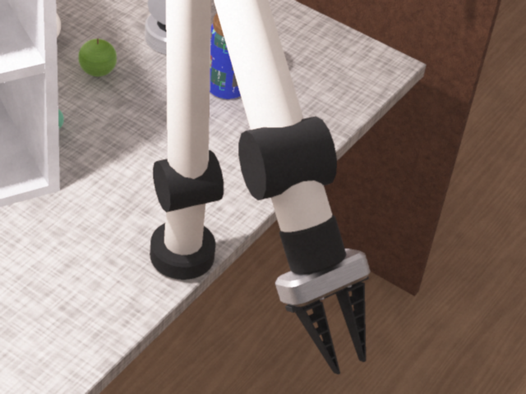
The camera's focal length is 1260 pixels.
true distance point [25, 150] to point [62, 373]: 0.42 m
more remote of point [62, 373] and point [30, 162]: point [30, 162]
d(point [291, 58], point [30, 162]): 0.52 m
